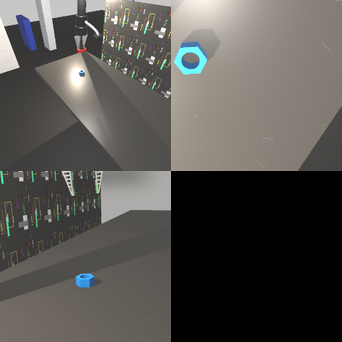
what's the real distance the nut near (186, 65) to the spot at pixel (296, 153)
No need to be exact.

The segment joining the nut near (186, 65) and the spot at pixel (296, 153) has a length of 0.27 m.

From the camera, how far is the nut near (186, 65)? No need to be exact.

In this image, the depth of the nut near (186, 65) is roughly 0.31 m.

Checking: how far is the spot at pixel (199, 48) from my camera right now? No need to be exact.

From where the picture was taken, the spot at pixel (199, 48) is about 0.29 m away.

